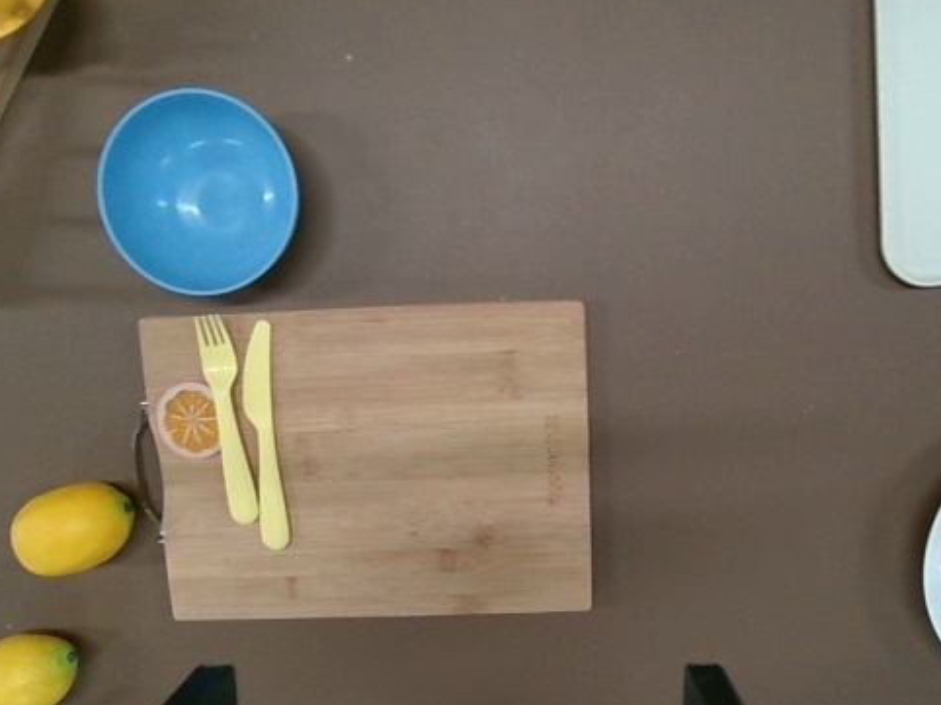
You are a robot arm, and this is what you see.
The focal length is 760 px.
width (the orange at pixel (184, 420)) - 4.7 centimetres
